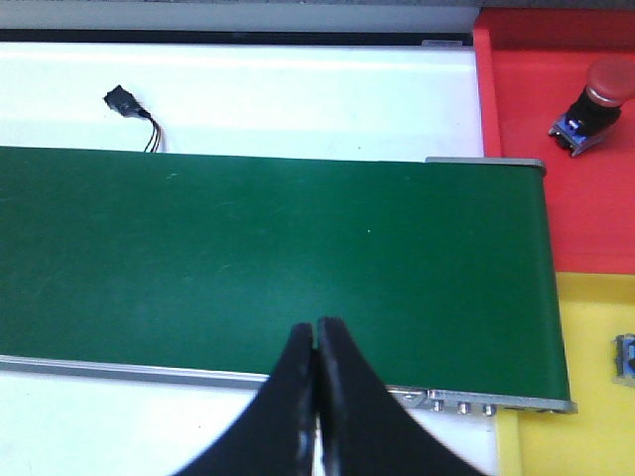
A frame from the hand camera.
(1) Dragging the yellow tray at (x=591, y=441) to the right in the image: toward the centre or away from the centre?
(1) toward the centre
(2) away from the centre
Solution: (2)
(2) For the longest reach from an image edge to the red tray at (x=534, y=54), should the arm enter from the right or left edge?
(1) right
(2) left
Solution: (2)
